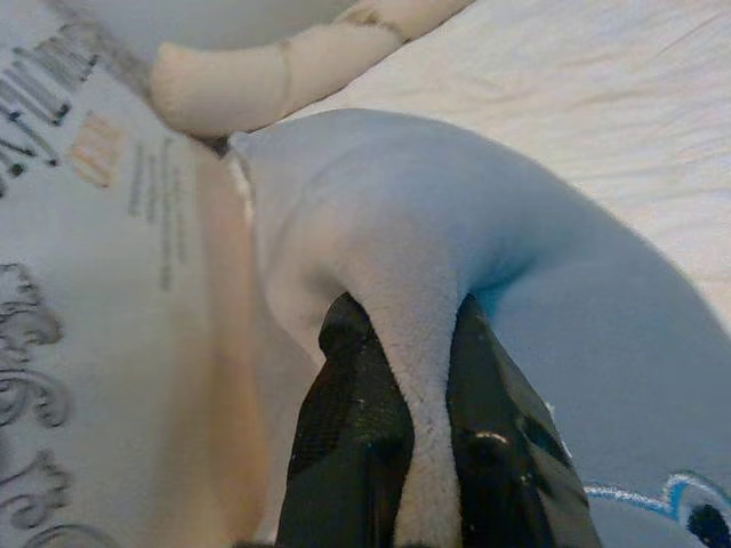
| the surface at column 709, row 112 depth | 467 millimeters |
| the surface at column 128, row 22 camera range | 865 millimeters |
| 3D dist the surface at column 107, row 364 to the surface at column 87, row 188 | 167 millimeters |
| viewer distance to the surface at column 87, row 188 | 352 millimeters |
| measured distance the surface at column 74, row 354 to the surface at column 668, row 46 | 710 millimeters |
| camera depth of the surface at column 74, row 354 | 240 millimeters |
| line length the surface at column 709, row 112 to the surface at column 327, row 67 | 647 millimeters |
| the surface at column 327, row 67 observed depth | 897 millimeters |
